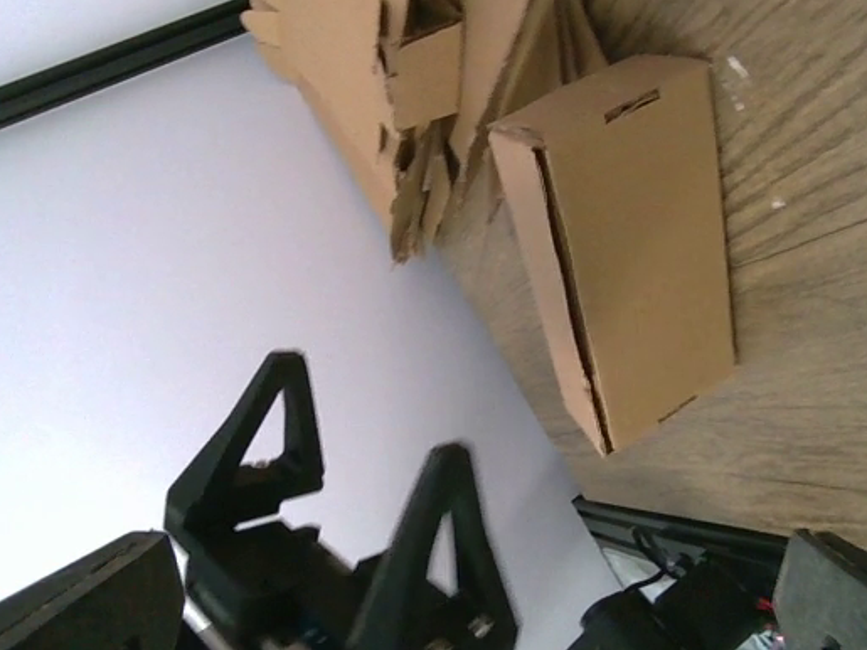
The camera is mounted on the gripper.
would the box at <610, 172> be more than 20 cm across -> No
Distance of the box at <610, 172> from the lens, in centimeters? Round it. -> 29 cm
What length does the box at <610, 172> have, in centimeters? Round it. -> 18 cm
